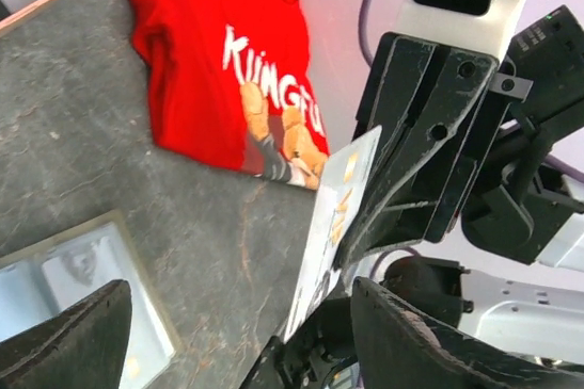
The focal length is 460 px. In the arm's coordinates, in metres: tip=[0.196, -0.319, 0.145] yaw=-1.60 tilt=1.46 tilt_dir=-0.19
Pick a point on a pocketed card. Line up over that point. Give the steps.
Pocketed card: at (349, 164)
Where the gripper would land: (6, 351)
Gap right in the picture: about 0.022 m
Gap up in the picture: about 0.049 m
Picture right, in the arm's axes = (cos(yaw), sin(yaw)) = (cos(-1.60), sin(-1.60)) = (-0.029, -1.000)
Picture up, in the arm's axes = (-sin(yaw), cos(yaw)) = (1.000, -0.029)
Move = gap right * picture right + gap up * picture up = 0.022 * (-0.029, -1.000) + 0.049 * (1.000, -0.029) = (0.048, -0.023) m
Goal = tip + move = (0.196, -0.319) + (0.048, -0.023) = (0.244, -0.342) m
Distance to move = sqrt(0.048^2 + (-0.023)^2) = 0.053 m
Lined up before moving (within 0.02 m)? 0.053 >= 0.02, so no
